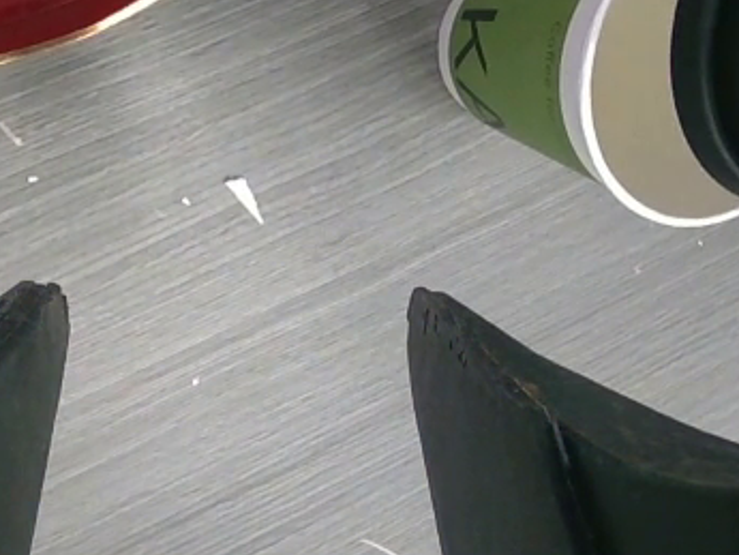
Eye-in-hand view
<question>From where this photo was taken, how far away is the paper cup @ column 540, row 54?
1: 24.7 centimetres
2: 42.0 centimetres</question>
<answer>1</answer>
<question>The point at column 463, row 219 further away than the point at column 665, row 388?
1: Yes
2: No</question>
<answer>2</answer>
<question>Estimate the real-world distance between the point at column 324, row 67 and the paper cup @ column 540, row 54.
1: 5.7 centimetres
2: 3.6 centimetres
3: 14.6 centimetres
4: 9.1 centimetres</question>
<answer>4</answer>
